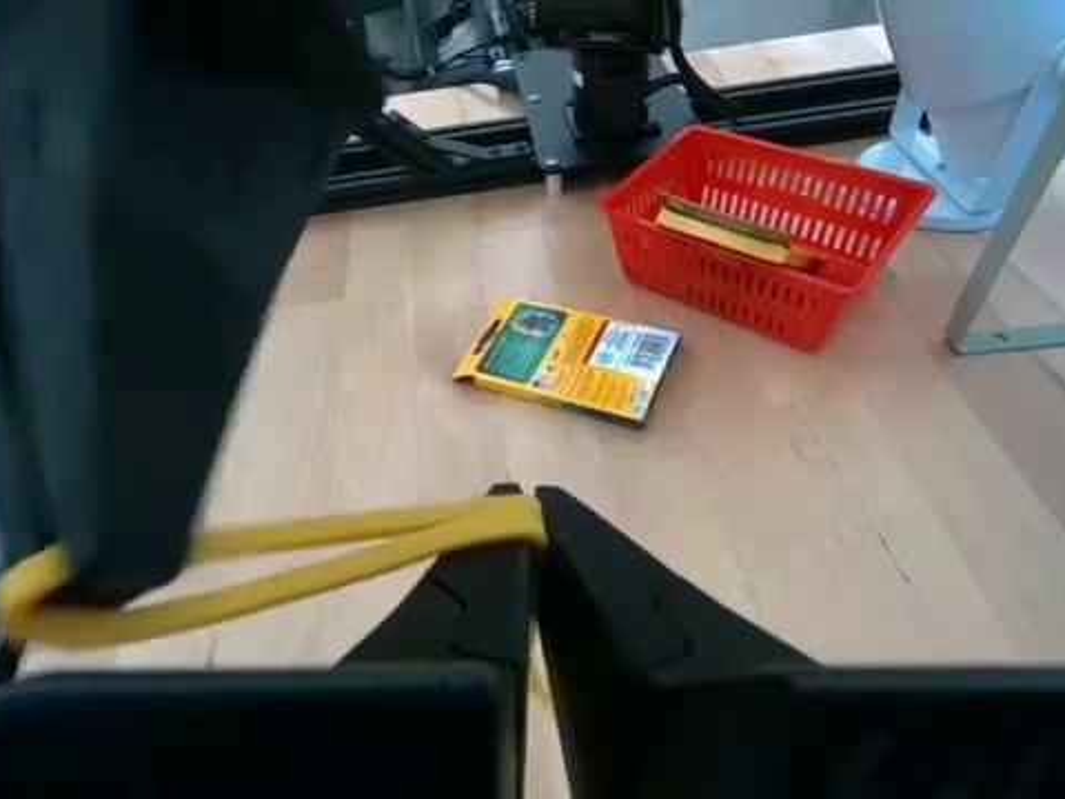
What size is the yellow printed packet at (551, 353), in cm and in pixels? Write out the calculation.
Real size: about 11.0 cm
Opposite edges: (480, 337), (661, 380)
Apparent size = sqrt((661 - 480)^2 + (380 - 337)^2) = 186 px
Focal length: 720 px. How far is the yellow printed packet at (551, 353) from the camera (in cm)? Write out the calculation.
Distance from the camera = focal length * real size / apparent size = 720 * 11.0 / 186 = 42.6 cm
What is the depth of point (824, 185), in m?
0.429
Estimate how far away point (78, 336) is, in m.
0.064
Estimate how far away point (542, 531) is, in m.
0.090
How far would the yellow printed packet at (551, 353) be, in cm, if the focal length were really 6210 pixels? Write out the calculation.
Distance from the camera = focal length * real size / apparent size = 6210 * 11.0 / 186 = 367.3 cm
